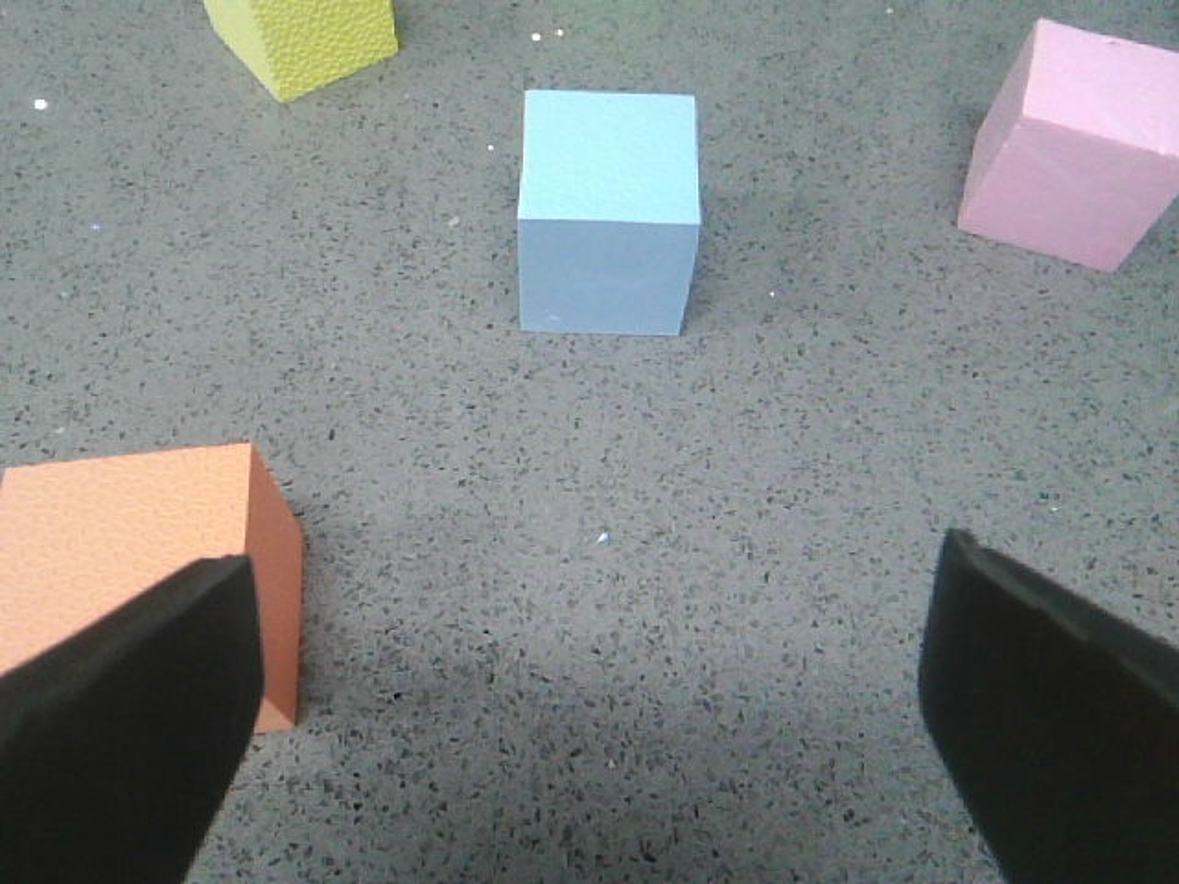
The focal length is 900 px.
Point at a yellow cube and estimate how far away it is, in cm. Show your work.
Location: (301, 45)
Opposite edges: (233, 50), (395, 50)
Span in pixels = 395 - 233 = 162 px
Real span ~ 6.9 cm
Depth = focal length * real span / span in pixels = 900 * 6.9 / 162 = 38.3 cm
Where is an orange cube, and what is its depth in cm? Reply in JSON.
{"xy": [96, 529], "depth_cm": 22.1}
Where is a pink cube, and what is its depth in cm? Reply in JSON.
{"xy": [1074, 166], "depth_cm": 32.8}
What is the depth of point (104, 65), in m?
0.401
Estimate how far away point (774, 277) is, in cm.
35.3
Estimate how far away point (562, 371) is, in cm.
32.6
